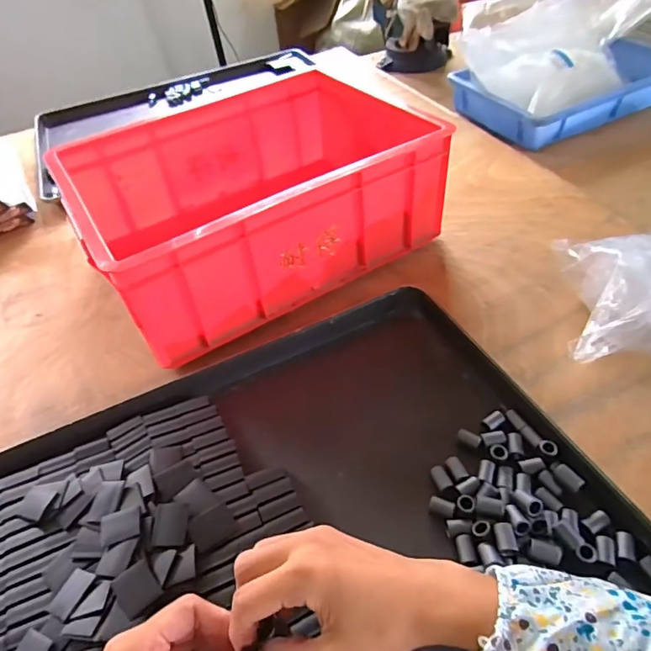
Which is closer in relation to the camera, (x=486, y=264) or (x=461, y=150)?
(x=486, y=264)

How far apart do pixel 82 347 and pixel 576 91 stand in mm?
832

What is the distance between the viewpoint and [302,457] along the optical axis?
17.48 inches

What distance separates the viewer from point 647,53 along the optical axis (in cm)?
89.9

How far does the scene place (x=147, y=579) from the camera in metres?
0.366

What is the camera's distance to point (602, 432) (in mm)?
448

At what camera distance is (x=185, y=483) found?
425 millimetres

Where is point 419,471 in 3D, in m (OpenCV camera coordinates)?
(0.080, 0.125, 0.425)

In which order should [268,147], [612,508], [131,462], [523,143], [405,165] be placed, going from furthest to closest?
[523,143] → [268,147] → [405,165] → [131,462] → [612,508]

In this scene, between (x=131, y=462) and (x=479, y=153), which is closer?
(x=131, y=462)

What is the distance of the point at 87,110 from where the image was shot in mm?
1052

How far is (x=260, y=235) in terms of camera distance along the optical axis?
1.628 feet

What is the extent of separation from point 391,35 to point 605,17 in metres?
0.413

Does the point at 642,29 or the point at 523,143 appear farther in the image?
the point at 642,29

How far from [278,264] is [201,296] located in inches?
3.58

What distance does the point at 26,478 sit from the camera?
446mm

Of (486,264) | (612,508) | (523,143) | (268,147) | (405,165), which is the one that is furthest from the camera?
(523,143)

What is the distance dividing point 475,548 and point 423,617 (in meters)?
0.115

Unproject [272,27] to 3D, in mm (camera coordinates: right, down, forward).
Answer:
(-260, -1477, 2468)

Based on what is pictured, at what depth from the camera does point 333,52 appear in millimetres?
1146

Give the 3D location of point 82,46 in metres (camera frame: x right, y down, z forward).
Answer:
(-1.114, -1.280, 2.286)

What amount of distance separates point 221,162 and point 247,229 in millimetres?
286

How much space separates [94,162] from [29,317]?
211 millimetres
